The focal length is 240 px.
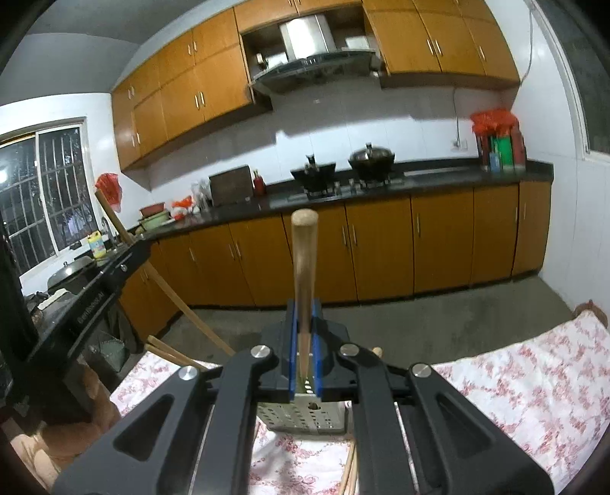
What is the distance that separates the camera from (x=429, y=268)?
1296mm

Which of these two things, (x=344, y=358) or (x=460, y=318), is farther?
(x=460, y=318)

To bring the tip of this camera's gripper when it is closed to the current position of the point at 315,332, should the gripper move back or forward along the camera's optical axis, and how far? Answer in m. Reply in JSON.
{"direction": "back", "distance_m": 0.037}

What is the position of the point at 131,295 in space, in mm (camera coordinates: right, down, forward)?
(-1250, 342, 1344)

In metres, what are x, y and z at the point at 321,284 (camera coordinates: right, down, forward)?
(0.118, 0.232, 1.500)

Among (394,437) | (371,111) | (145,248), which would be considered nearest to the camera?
(394,437)

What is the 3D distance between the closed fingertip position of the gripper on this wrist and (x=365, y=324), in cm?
134.3

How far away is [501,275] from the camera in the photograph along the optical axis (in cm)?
117.9

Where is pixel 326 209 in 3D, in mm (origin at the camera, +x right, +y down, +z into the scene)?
(130, -219, 1296)

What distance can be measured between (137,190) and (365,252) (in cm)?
232.6

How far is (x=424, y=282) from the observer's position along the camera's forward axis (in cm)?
133.9

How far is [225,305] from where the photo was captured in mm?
1770

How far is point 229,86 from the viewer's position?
1.274m

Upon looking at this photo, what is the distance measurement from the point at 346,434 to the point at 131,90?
8.844 feet

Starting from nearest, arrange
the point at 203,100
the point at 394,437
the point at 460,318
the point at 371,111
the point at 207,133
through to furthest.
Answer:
the point at 394,437 < the point at 460,318 < the point at 203,100 < the point at 371,111 < the point at 207,133

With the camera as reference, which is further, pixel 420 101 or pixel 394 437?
pixel 420 101

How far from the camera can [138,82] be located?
4.369ft

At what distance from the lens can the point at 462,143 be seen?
1.394 metres

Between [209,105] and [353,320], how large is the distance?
1785 millimetres

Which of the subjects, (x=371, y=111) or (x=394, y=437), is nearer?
(x=394, y=437)

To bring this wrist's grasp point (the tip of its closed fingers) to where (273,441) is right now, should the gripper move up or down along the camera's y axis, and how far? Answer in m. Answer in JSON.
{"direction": "down", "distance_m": 0.265}

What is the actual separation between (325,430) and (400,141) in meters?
1.797

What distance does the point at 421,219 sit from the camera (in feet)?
3.909

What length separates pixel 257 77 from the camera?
117.7 cm

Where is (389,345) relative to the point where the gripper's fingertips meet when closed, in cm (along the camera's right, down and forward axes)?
(46.4, 49.1, 99.9)

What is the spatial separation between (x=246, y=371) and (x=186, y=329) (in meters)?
1.922

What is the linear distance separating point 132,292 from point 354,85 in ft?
7.428
